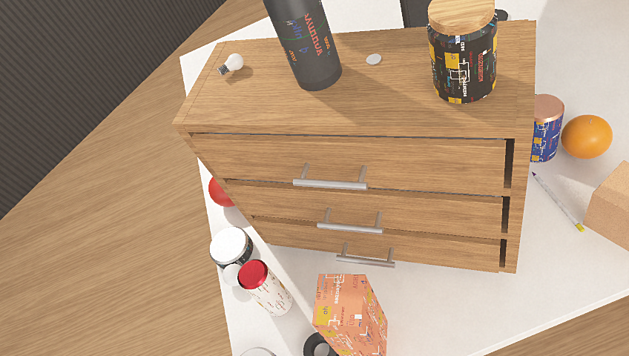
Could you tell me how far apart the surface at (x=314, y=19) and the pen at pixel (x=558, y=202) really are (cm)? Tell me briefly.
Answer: About 54.8 centimetres, straight-line.
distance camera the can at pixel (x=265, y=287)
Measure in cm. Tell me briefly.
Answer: Roughly 74.0 centimetres.
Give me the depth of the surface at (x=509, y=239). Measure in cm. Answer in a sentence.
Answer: That's 67.1 centimetres.
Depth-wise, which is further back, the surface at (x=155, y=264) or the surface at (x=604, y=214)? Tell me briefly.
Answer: Farther: the surface at (x=155, y=264)
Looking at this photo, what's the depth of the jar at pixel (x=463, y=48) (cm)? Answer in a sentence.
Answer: It's 45.4 centimetres away.
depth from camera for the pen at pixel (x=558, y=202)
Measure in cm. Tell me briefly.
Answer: Estimated at 79.4 centimetres.
